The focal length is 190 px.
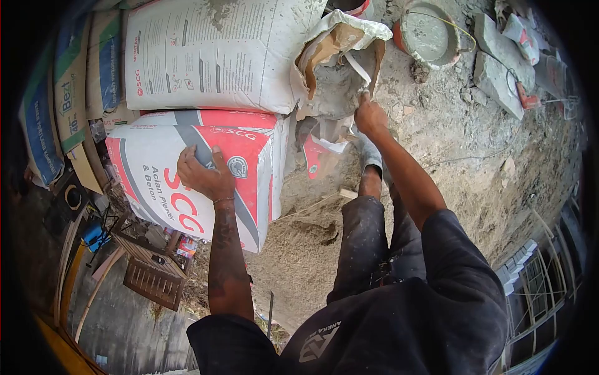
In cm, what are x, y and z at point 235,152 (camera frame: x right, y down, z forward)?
(-13.0, -8.1, 35.8)

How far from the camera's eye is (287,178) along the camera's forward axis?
1.06 metres

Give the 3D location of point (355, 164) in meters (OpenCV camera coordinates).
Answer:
(0.268, -0.146, 0.929)

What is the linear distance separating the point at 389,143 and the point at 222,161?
33.0 centimetres

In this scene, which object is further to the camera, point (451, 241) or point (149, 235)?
point (149, 235)

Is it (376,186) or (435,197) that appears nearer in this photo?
(435,197)

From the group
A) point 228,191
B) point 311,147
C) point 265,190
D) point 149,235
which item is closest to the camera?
point 228,191

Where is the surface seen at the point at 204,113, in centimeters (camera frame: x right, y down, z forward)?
(-26.6, -21.8, 44.5)

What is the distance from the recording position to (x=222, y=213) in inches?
13.35

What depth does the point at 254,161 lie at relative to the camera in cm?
36.1

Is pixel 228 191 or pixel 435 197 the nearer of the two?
pixel 435 197

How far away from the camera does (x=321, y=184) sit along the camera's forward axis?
1045mm

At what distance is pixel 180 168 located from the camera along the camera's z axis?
0.33 meters

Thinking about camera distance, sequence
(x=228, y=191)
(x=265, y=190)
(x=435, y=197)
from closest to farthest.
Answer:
(x=435, y=197) < (x=228, y=191) < (x=265, y=190)

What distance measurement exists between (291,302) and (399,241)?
1.05 metres

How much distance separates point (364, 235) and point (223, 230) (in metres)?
0.41

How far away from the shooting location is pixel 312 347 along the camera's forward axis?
0.610 ft

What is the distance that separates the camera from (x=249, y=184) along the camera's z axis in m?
0.39

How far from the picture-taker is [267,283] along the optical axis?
1446 mm

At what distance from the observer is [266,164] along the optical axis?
1.298 feet

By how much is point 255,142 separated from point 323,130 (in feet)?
1.05

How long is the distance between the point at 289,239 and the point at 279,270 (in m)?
0.28

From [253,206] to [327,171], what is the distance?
1.656 feet
